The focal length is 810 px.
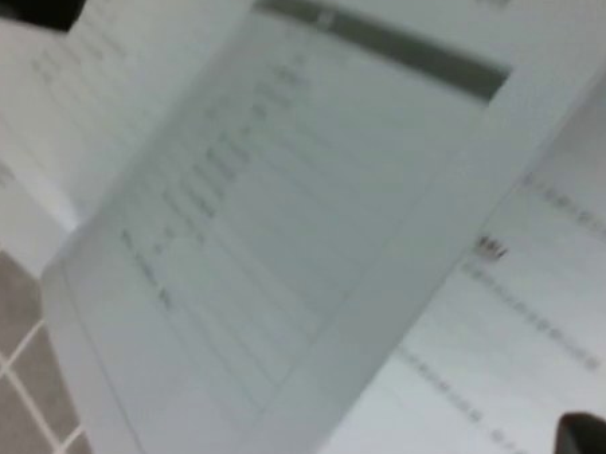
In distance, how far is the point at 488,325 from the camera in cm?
22.6

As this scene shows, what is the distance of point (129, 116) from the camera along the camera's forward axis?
0.33 metres

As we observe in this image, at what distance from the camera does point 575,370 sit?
0.21m

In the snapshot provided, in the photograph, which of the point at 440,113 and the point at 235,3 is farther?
the point at 235,3

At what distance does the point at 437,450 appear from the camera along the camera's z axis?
0.731 ft

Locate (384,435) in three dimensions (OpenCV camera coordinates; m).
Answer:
(0.024, 0.060, 0.232)

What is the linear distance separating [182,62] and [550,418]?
196 mm

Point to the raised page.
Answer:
(332,182)

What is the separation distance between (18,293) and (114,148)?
0.07 m

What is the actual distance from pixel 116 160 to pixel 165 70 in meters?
0.04

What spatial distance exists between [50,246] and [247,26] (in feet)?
0.40

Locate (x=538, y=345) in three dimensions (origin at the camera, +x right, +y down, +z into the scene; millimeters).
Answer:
(63, 32, 219)

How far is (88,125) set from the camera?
340 millimetres

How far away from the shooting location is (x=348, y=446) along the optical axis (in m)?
0.24

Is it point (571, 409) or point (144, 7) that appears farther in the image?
point (144, 7)

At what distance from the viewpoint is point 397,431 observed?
0.23 m

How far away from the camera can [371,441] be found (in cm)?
23.5
